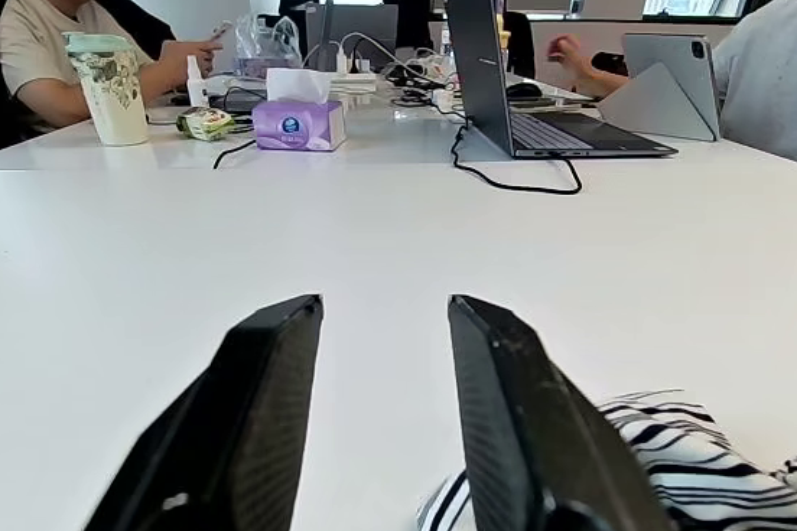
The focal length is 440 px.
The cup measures 8 cm across.
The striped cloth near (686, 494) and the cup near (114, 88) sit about 79 cm from each other.
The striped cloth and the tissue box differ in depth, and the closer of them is the striped cloth.
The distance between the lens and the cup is 63 cm.
